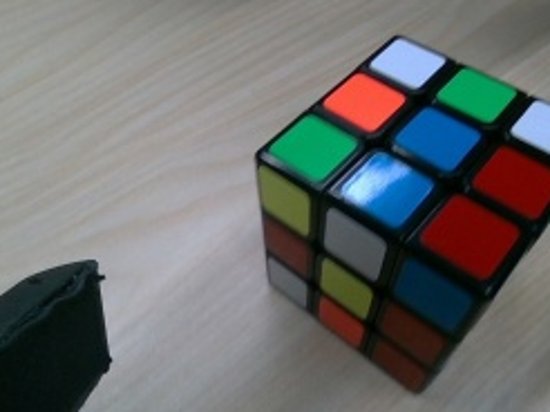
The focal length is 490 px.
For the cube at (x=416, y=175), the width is 2.2 in.
